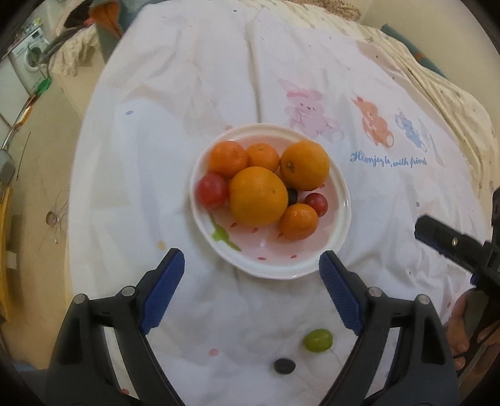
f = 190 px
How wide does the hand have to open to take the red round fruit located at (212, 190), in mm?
Around 33 millimetres across.
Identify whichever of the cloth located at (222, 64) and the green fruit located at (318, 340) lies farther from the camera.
Probably the cloth.
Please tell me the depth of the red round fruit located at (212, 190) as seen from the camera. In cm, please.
Estimated at 18.4 centimetres.
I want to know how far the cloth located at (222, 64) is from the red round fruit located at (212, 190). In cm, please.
My estimate is 27.7 centimetres.
